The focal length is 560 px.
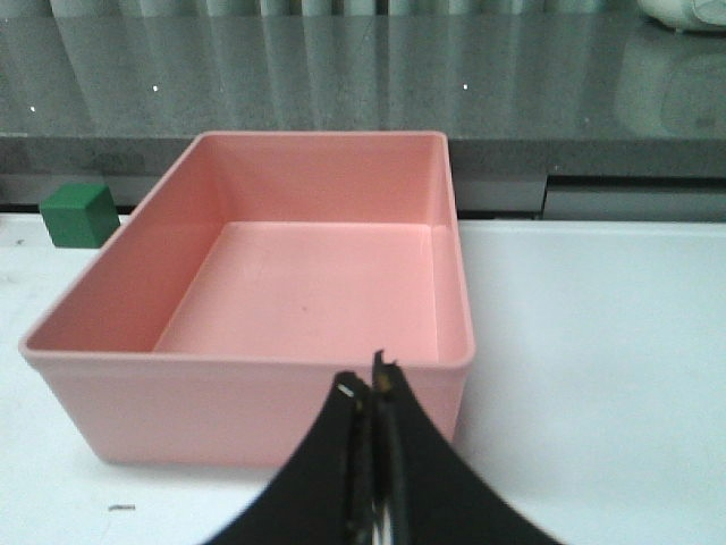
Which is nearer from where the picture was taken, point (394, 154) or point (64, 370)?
point (64, 370)

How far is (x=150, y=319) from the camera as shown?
1.393 ft

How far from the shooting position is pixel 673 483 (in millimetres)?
331

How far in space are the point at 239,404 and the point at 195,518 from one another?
0.076 meters

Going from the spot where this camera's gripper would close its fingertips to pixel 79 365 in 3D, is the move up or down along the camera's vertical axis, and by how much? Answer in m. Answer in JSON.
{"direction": "down", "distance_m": 0.022}

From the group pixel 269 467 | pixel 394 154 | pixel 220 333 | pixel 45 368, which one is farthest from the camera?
pixel 394 154

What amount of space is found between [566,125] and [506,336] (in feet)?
0.798

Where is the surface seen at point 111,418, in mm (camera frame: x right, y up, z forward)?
(-140, -90, 318)

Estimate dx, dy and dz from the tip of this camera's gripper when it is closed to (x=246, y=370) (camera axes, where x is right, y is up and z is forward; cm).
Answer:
(-6.0, -2.4, 16.7)

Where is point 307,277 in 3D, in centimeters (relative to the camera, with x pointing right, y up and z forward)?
(-4.6, -1.6, 50.3)

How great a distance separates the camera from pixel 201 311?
18.36 inches

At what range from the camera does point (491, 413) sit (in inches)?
14.82

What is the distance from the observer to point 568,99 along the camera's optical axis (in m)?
0.620

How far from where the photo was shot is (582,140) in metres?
0.526

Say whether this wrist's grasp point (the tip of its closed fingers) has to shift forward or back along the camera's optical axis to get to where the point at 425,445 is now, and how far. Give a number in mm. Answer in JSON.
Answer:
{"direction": "back", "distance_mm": 33}

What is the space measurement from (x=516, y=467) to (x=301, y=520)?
1.015ft

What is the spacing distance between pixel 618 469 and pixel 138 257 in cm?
34.9

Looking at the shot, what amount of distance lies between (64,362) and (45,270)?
0.937 ft

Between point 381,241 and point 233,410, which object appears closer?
point 233,410

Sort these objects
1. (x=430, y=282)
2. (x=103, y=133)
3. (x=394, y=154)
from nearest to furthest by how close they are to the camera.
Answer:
(x=430, y=282) → (x=394, y=154) → (x=103, y=133)

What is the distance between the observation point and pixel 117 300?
1.251 feet

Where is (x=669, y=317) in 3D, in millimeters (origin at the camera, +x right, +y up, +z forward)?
(249, -47, 453)

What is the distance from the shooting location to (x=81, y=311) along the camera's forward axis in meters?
0.342

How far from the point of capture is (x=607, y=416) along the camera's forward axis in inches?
14.70

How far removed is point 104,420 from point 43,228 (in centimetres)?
35.8

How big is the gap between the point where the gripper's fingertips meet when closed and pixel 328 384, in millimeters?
174
